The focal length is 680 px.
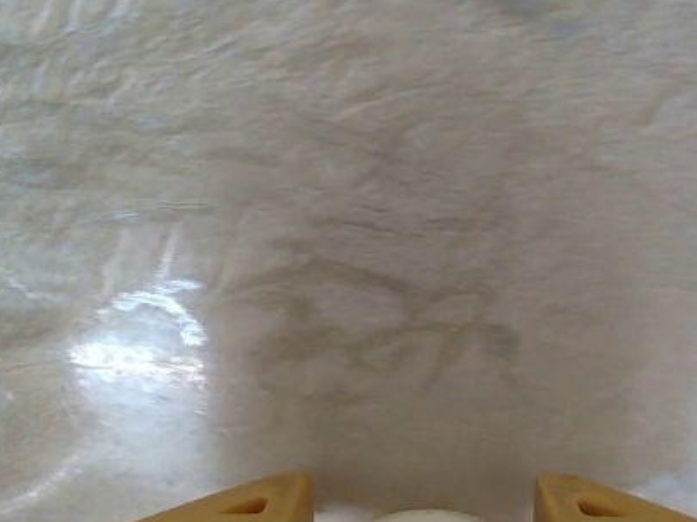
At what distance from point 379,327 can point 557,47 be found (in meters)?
0.04

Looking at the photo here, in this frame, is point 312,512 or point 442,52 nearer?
point 442,52

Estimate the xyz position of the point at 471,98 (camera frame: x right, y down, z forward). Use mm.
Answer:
(14, -18, 73)

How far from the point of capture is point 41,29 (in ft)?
0.25

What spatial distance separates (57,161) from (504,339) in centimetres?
5.7

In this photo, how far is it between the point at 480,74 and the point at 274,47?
22mm

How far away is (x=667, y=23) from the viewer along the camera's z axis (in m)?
0.07

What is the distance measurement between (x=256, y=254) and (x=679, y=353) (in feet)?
0.18

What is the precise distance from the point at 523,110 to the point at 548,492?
4.7 cm

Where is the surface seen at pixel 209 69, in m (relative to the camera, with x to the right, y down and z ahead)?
(-0.015, -0.021, 0.075)

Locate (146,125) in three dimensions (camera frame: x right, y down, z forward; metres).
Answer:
(-0.022, -0.015, 0.078)

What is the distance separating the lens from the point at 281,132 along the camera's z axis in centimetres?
7.7

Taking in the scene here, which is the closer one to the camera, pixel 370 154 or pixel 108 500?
pixel 370 154

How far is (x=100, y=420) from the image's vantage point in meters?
0.10

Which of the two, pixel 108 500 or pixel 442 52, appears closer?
pixel 442 52

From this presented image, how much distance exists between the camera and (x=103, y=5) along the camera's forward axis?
73mm

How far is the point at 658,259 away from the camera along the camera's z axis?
0.08 meters

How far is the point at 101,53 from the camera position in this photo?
75 mm

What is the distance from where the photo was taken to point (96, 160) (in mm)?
80

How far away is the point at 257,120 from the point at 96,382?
0.04 metres

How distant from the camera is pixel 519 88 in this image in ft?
0.23
